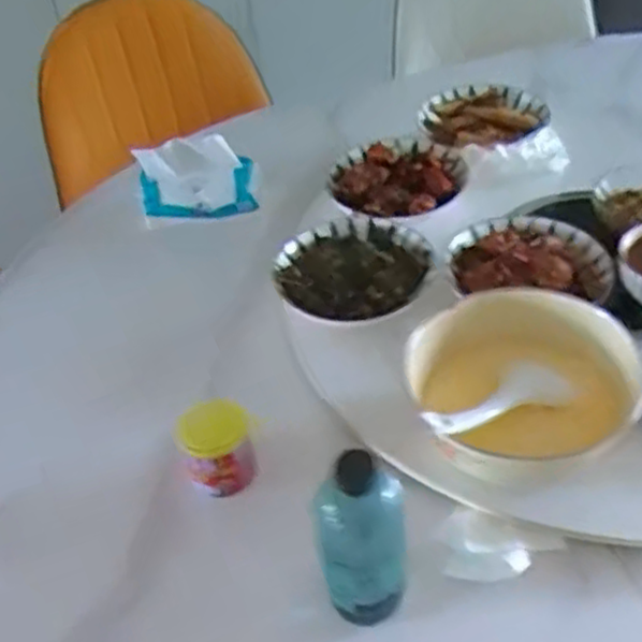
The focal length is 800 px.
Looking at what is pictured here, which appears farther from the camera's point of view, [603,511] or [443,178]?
[443,178]

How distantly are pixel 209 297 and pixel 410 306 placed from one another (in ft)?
1.000

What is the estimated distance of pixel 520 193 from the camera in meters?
1.032

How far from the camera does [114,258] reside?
1212 millimetres

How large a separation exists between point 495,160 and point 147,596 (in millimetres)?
654

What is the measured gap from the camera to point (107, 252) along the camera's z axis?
122.5 cm

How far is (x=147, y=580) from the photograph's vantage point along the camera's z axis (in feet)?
2.358

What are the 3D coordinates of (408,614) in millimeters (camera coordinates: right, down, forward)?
(73, 244, 656)

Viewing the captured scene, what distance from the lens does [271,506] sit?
0.752 metres

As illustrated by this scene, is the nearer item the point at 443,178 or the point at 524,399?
the point at 524,399

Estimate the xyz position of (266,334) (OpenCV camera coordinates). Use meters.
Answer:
(-0.067, 0.017, 0.996)

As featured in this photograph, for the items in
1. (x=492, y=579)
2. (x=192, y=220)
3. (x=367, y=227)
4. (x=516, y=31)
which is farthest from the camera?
(x=516, y=31)

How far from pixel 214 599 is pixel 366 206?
0.500m

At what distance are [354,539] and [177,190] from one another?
65.8 centimetres

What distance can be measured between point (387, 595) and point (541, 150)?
64.4 centimetres

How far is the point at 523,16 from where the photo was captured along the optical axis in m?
1.657

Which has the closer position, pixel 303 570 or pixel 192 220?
pixel 303 570

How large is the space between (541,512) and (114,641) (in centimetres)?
39.1

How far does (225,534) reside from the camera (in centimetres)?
74.2

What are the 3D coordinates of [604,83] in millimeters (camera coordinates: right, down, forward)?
(464, -388, 1299)

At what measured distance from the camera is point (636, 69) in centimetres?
132.7

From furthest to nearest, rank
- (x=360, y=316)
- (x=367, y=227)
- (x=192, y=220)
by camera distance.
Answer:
(x=192, y=220) → (x=367, y=227) → (x=360, y=316)

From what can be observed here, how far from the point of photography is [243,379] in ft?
3.379
